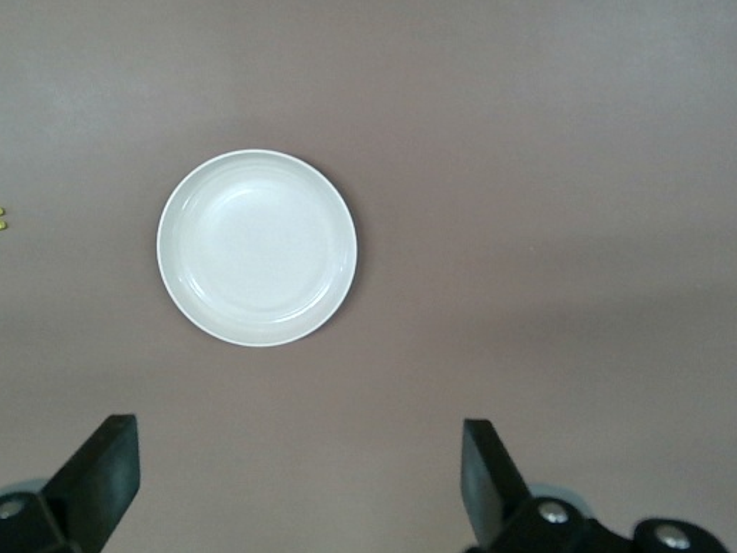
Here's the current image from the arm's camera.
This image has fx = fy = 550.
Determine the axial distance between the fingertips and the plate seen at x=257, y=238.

40.5cm

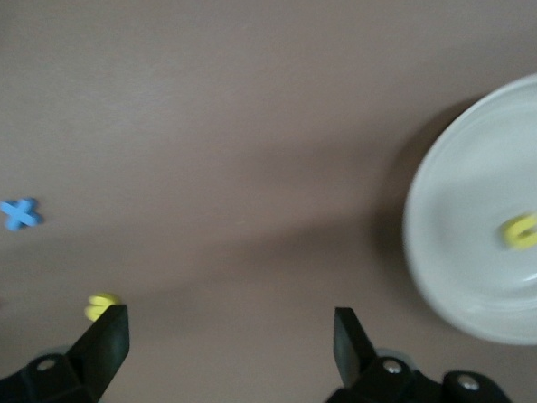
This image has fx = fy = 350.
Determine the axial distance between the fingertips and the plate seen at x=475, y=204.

10.3cm

